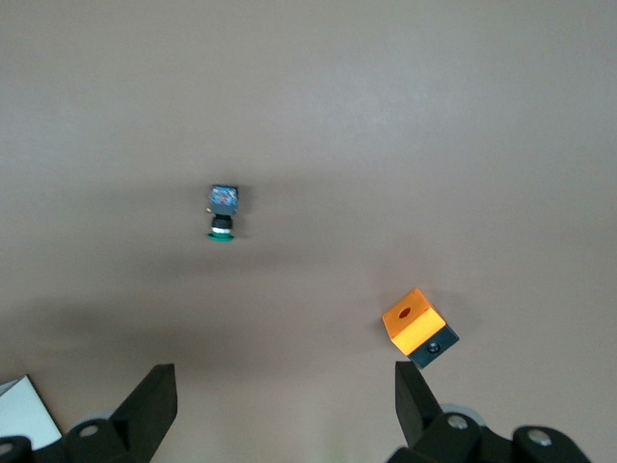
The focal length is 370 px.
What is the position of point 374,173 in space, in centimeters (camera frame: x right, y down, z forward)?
(9.0, -8.5, 53.0)

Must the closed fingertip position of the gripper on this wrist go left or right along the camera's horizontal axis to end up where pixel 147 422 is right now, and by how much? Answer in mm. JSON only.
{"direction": "left", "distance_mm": 43}

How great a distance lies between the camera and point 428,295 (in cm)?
57.4

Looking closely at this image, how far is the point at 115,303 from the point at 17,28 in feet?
1.313

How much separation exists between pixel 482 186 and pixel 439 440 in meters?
0.497

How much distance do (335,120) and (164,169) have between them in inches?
9.98

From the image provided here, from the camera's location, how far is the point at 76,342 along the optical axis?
600 mm

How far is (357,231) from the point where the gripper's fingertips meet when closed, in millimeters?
400

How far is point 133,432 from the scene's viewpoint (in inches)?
4.67

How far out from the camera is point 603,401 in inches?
24.20

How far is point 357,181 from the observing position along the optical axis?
534 millimetres

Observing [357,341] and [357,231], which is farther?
[357,341]

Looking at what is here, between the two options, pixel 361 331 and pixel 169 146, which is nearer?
pixel 169 146

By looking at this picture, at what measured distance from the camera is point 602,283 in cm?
56.5

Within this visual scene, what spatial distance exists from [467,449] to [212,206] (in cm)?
46.8

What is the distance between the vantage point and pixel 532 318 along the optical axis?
1.906 feet

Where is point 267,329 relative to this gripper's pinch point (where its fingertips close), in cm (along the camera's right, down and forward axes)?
(-5.8, 9.3, 42.8)

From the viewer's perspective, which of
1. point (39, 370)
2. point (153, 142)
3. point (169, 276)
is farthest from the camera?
point (39, 370)

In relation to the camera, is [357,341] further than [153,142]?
Yes

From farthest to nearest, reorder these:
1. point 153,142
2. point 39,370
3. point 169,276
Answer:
point 39,370, point 169,276, point 153,142

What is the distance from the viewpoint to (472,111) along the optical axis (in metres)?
0.508

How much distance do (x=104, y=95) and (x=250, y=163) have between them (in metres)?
0.219

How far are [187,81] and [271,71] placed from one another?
11.5 cm

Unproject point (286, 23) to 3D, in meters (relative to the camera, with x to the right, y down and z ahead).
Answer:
(-0.032, -0.274, 0.485)

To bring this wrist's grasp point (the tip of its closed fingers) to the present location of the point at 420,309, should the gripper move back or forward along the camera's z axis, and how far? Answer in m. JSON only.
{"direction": "forward", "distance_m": 0.352}

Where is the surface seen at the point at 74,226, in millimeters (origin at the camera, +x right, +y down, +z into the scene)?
(-354, -10, 554)

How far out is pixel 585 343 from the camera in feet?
1.936
